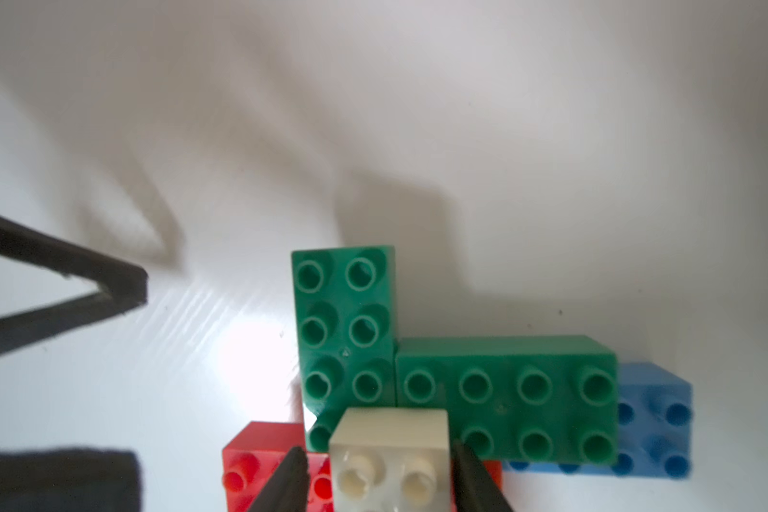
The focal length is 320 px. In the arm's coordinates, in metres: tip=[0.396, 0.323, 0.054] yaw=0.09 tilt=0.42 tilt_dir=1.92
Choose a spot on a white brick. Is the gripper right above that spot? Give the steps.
White brick: at (388, 480)
Spot straight below the gripper: (371, 471)
Offset right in the image ≈ 0.006 m
Offset up in the image ≈ 0.007 m, after correcting for the viewing angle (in raw pixels, the point is below the landing spot)
Image right, in the arm's axes = (cos(yaw), sin(yaw)) = (cos(0.09), sin(0.09)) = (0.996, 0.090)
Image up, in the arm's axes = (-sin(yaw), cos(yaw)) = (-0.090, 0.996)
Move = offset right × image right + offset up × image up = 0.006 × (0.996, 0.090) + 0.007 × (-0.090, 0.996) = (0.005, 0.008) m
Target = tip + move = (0.396, 0.323) + (0.005, 0.008) = (0.401, 0.331) m
Length of the move = √(0.005² + 0.008²) = 0.009 m
Lined up (within 0.02 m)? 0.009 < 0.02, so yes
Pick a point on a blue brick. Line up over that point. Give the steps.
Blue brick: at (651, 420)
Spot straight below the gripper: (371, 471)
Offset right in the image ≈ 0.091 m
Offset up in the image ≈ 0.009 m
Image right, in the arm's axes = (cos(yaw), sin(yaw)) = (cos(0.09), sin(0.09)) = (0.996, 0.090)
Image up, in the arm's axes = (-sin(yaw), cos(yaw)) = (-0.090, 0.996)
Move = offset right × image right + offset up × image up = 0.091 × (0.996, 0.090) + 0.009 × (-0.090, 0.996) = (0.090, 0.017) m
Target = tip + move = (0.396, 0.323) + (0.090, 0.017) = (0.486, 0.340) m
Length of the move = √(0.090² + 0.017²) = 0.092 m
Already lined up (within 0.02 m)? 0.092 ≥ 0.02, so no
